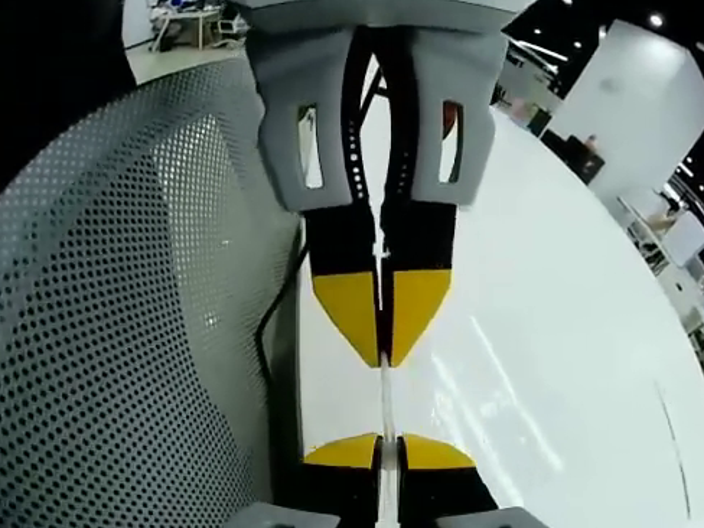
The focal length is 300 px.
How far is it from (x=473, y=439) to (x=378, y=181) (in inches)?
12.47

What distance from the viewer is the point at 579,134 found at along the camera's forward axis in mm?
2007

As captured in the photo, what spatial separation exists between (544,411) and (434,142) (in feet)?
0.87

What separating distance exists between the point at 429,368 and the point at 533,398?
0.11m

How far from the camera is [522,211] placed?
49.7 centimetres

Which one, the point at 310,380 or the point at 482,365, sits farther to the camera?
the point at 482,365

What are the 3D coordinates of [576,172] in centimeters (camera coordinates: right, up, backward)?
(176.8, 78.4, -187.6)

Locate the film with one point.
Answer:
(385, 406)

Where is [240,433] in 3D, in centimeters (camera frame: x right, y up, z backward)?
(-6.8, -9.6, -14.8)

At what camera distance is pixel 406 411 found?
0.19m

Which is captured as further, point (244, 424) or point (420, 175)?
point (244, 424)

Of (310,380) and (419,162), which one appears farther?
(310,380)

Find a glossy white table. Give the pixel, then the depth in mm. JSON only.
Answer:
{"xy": [557, 394], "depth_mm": 232}

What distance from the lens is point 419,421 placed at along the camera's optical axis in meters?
0.19

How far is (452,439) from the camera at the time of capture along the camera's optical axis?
7.13 inches

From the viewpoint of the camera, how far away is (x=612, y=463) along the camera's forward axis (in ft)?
0.59

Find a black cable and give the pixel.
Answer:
(260, 335)

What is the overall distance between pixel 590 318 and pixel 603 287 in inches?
6.16

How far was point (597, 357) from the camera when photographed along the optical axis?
0.949 ft

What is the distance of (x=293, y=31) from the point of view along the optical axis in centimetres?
6.4
